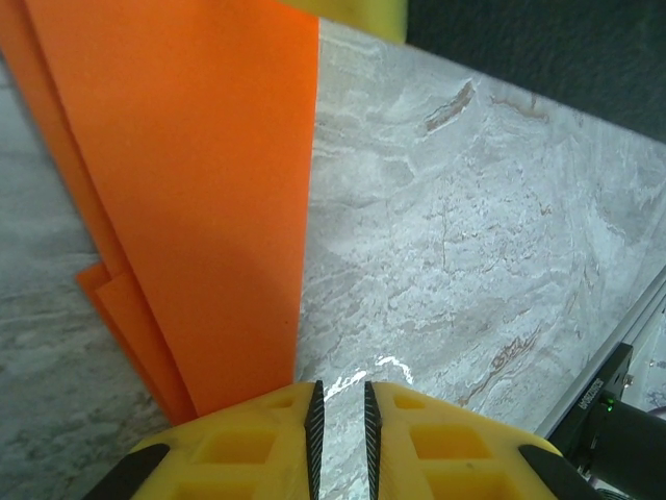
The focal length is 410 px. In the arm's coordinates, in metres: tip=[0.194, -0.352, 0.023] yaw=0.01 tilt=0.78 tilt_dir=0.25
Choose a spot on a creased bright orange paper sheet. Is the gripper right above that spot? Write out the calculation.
Creased bright orange paper sheet: pixel (188, 94)
Spot straight below the gripper: (310, 382)
Offset right in the picture ≈ -0.025 m
Offset up in the picture ≈ 0.065 m
Picture right, in the arm's axes = (cos(yaw), sin(yaw)) = (cos(0.01), sin(0.01)) = (1.000, 0.010)
Picture up, in the arm's axes = (-sin(yaw), cos(yaw)) = (-0.010, 1.000)
Move = offset right × picture right + offset up × picture up = -0.025 × (1.000, 0.010) + 0.065 × (-0.010, 1.000) = (-0.026, 0.065) m
Goal = tip + move = (0.194, -0.352) + (-0.026, 0.065) = (0.168, -0.287) m
Length of the move = √((-0.026)² + 0.065²) = 0.070 m
Lined up (within 0.02 m)? 0.070 ≥ 0.02, so no
